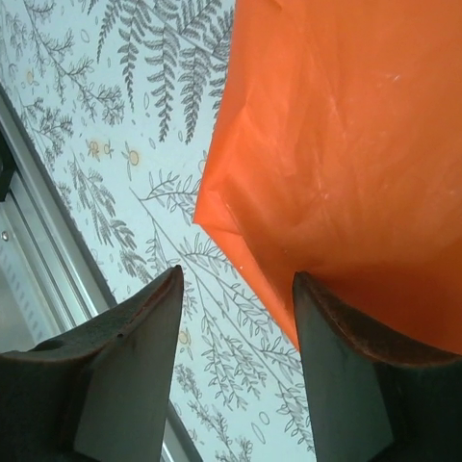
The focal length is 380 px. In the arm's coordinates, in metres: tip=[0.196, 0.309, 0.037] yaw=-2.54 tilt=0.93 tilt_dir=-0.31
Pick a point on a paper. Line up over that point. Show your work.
Paper: pixel (384, 144)
Going straight down, the gripper lands at: (253, 272)
Gap right in the image ~ 0.049 m
Gap up in the image ~ 0.050 m
Image right, in the arm's axes = (cos(yaw), sin(yaw)) = (cos(-2.54), sin(-2.54)) = (-0.824, -0.566)
Image up, in the arm's axes = (-sin(yaw), cos(yaw)) = (0.566, -0.824)
Move = gap right * image right + gap up * image up = 0.049 * (-0.824, -0.566) + 0.050 * (0.566, -0.824) = (-0.012, -0.069) m
New position = tip + move = (0.196, 0.309) + (-0.012, -0.069) = (0.184, 0.240) m
Length of the move = sqrt((-0.012)**2 + (-0.069)**2) = 0.070 m
Lined up before the move (within 0.02 m)? 0.070 >= 0.02, so no
